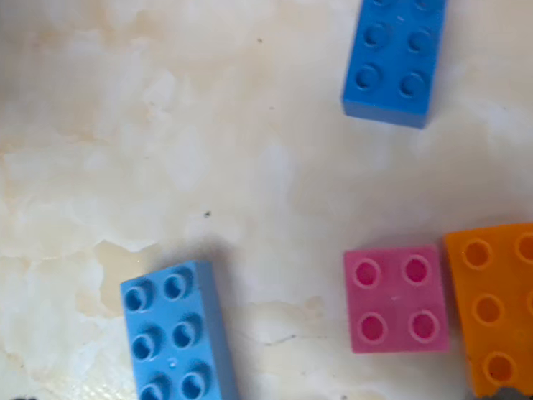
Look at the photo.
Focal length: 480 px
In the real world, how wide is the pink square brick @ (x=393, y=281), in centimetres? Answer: 3.3 cm
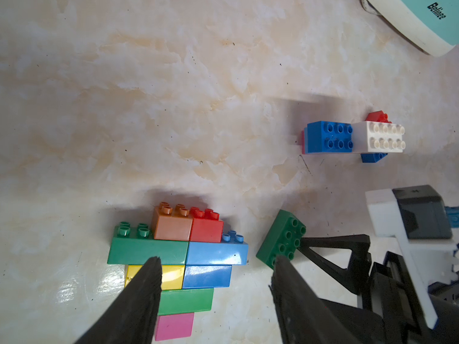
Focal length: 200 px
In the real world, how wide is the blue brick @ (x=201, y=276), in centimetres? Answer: 1.9 cm
